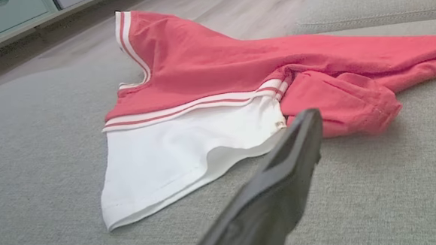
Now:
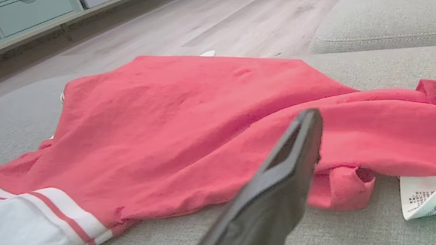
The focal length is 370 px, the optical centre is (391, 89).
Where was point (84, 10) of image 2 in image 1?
[59, 10]
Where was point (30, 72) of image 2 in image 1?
[7, 77]
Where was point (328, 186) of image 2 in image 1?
hidden
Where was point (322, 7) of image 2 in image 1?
out of view
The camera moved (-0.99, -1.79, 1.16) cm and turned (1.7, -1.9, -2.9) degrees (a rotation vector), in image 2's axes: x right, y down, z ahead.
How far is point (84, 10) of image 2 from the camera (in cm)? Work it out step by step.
In image 1: (59, 10)
Lens distortion: too large to triangulate
Estimated depth ≈ 206.1 cm
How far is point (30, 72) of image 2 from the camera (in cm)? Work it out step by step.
In image 1: (7, 77)
Lens distortion: too large to triangulate
Estimated depth ≈ 173.5 cm
